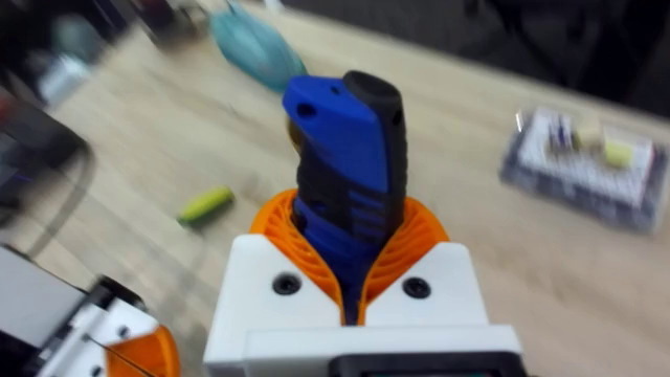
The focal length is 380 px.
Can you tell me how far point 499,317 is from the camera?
50.1cm

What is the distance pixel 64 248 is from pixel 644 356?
903mm

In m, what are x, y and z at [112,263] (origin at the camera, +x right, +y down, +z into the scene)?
(-0.394, 0.139, 0.663)

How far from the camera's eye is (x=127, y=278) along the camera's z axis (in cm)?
63.8

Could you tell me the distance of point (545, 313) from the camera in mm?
497

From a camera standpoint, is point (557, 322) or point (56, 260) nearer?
point (557, 322)

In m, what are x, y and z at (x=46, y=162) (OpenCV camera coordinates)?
(-0.630, -0.044, 0.822)

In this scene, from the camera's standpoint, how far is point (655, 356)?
445 millimetres

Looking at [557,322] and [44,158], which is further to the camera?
[44,158]

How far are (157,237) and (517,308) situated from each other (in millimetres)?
591

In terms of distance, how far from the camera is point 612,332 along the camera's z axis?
0.468 metres

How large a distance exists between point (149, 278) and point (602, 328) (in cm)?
65.8

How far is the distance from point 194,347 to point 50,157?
1.898ft

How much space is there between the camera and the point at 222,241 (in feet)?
2.128

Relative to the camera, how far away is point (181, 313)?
579 mm

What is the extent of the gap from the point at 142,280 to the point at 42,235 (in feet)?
0.905

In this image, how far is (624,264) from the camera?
1.679ft

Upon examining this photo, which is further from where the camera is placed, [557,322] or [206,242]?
[206,242]

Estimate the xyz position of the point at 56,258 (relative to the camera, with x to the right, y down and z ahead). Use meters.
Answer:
(-0.513, 0.136, 0.692)

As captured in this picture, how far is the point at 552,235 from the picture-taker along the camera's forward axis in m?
0.555

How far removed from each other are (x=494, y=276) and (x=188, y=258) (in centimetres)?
48.1
